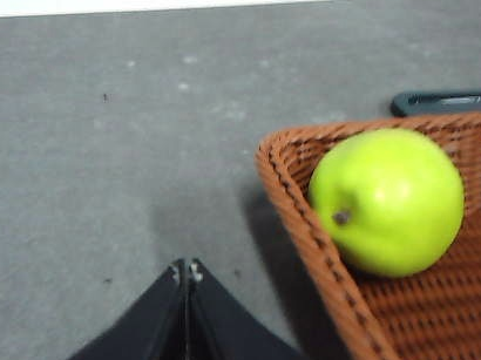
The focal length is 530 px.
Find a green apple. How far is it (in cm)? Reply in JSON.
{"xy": [388, 198], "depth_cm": 24.2}
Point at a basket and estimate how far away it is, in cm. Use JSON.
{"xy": [319, 251], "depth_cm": 22.3}
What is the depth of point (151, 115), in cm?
47.1
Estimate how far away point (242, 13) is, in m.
0.72
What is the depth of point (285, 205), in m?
0.25
